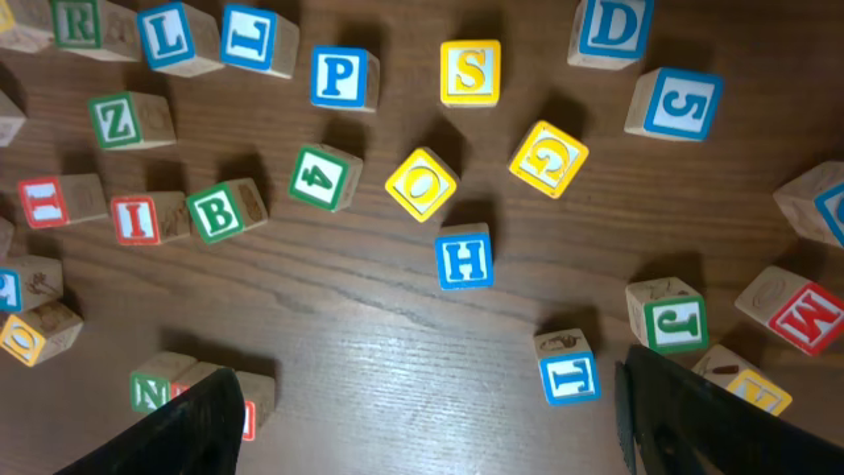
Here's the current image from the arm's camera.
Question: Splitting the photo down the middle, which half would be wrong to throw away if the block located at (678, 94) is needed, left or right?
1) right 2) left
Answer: 1

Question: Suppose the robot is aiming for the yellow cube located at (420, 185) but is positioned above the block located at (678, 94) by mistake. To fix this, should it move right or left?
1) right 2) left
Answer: 2

